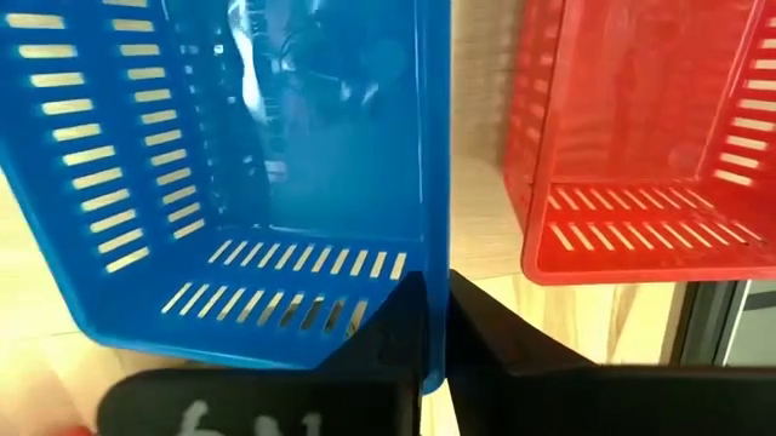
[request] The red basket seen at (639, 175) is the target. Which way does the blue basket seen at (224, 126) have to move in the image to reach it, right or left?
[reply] right
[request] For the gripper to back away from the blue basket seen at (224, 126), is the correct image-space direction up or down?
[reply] down
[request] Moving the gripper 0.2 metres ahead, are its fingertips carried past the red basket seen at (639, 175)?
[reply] yes
